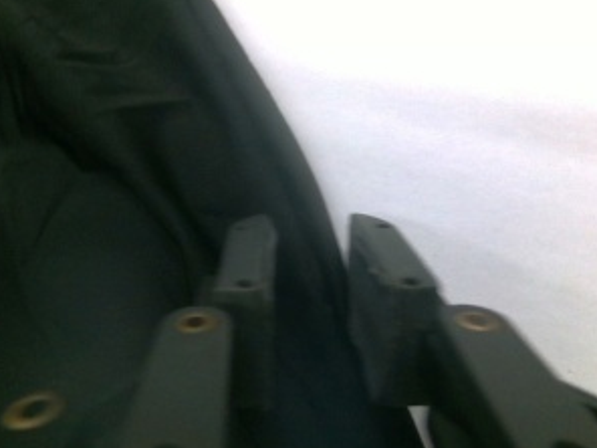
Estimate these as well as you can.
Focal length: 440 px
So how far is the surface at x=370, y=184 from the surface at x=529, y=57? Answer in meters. 0.068 m
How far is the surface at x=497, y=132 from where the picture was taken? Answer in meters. 0.131 m
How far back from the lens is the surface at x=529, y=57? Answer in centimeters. 14.3 cm
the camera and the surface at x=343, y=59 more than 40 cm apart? no
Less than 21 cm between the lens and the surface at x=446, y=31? yes
